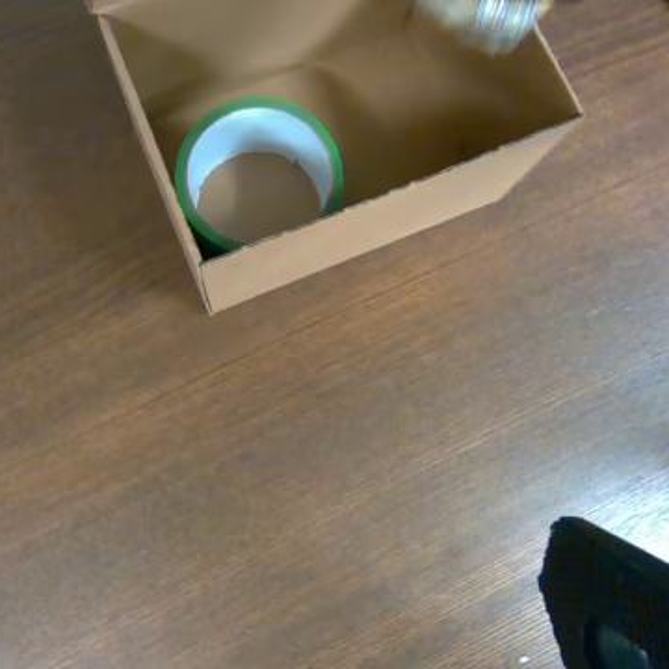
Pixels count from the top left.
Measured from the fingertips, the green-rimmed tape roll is 0.291 m away.
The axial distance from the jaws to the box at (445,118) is 0.332 m.
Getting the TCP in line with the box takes 0.119 m right and 0.029 m up.
